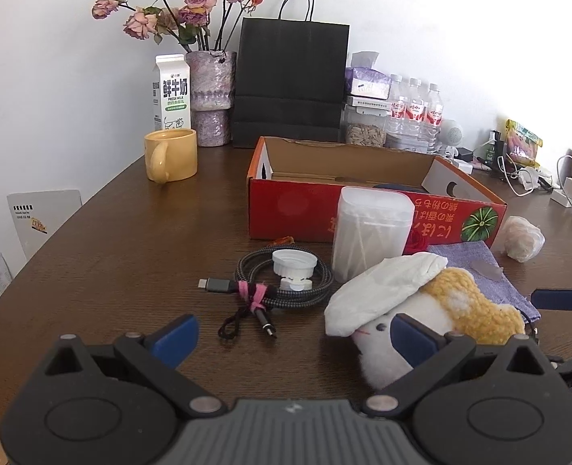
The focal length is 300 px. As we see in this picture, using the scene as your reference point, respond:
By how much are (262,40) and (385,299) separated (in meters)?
0.650

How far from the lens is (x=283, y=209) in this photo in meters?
0.315

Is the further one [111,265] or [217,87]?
[217,87]

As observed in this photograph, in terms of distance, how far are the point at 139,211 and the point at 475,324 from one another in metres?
0.411

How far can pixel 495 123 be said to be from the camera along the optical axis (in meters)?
0.787

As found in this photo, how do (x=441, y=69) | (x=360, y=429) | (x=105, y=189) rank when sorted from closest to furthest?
(x=360, y=429) < (x=105, y=189) < (x=441, y=69)

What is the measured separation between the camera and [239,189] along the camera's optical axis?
1.545ft

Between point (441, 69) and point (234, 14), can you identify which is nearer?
point (234, 14)

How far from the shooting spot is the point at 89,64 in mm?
652

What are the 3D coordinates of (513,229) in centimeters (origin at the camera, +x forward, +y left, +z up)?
(32.2, -30.5, 0.7)

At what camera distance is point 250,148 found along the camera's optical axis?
2.326 feet

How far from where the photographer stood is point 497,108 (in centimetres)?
76.2

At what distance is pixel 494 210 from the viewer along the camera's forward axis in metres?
0.315

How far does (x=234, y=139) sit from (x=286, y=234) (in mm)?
452

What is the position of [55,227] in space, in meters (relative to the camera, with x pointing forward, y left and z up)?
(0.895, 0.873, 0.025)

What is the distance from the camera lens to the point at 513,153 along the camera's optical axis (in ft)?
2.605

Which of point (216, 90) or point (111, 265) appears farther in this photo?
point (216, 90)

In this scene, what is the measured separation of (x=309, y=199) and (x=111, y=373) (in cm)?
25.7

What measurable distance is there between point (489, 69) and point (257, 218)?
930 mm

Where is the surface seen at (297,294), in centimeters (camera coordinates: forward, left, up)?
(23.6, -0.9, -4.9)

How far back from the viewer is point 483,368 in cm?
7.4

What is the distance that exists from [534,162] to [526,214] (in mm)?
524

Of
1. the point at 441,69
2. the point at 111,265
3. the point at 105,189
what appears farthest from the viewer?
the point at 441,69
